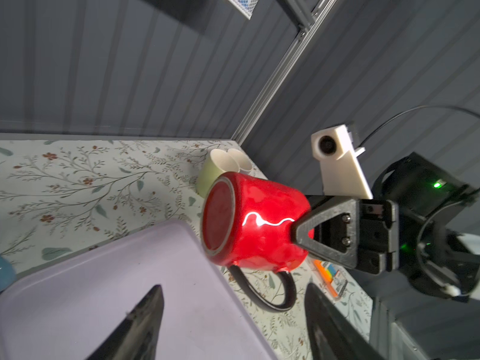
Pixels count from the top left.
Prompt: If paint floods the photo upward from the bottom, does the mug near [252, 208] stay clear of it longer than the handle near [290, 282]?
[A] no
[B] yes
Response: B

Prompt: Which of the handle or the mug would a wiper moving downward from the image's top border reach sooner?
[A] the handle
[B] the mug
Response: B

